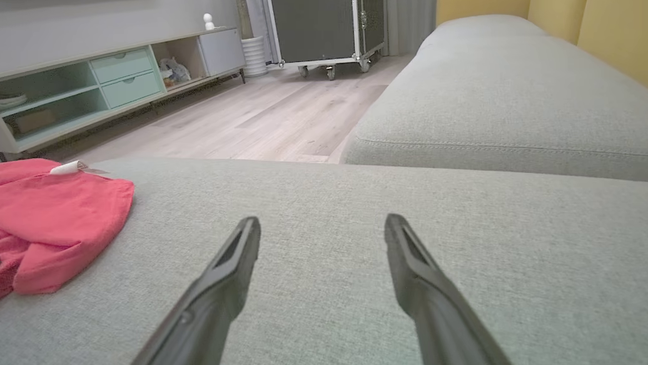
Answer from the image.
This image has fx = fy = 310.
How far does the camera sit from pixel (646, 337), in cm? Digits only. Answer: 14.4
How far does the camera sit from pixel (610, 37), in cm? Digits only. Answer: 88.8
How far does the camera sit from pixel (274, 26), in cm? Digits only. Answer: 255.9
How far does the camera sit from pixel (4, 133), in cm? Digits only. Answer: 140.7
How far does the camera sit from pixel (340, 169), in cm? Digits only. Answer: 37.0
